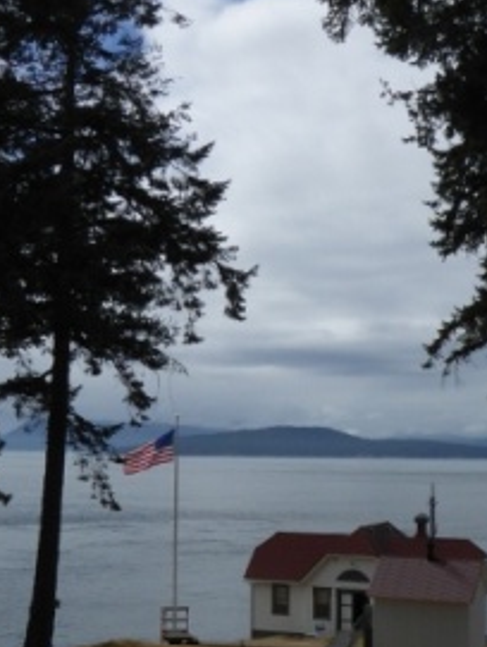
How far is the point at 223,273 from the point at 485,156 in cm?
892

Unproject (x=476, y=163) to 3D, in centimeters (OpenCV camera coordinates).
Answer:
(334, -228, 1537)

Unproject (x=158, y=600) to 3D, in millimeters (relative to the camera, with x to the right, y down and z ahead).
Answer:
(-6310, 20672, 78420)

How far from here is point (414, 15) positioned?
13.8 meters

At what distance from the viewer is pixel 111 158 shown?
2150cm

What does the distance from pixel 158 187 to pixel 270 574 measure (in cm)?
2441

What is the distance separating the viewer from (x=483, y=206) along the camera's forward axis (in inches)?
624

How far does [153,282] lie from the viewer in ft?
73.0

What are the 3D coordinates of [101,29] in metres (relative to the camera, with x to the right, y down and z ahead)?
(-2.84, -5.87, 21.94)

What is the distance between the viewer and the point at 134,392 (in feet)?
75.1

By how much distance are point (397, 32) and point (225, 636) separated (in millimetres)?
51547

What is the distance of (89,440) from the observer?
77.7 feet

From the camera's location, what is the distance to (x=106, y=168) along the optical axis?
21.6 meters

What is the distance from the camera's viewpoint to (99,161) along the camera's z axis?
2155 cm

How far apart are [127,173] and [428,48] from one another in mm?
8917

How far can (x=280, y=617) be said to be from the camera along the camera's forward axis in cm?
4250
